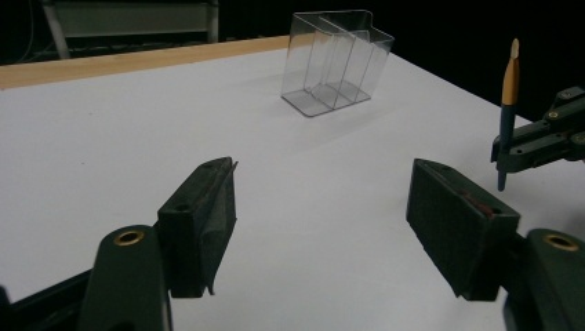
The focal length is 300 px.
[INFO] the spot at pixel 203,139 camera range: 0.299 metres.
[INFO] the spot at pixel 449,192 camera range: 0.080 metres.
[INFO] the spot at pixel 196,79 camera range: 0.386 metres.
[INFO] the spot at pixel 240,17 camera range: 1.632 metres.
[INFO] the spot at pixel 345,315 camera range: 0.194 metres.
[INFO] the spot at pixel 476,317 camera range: 0.209 metres.
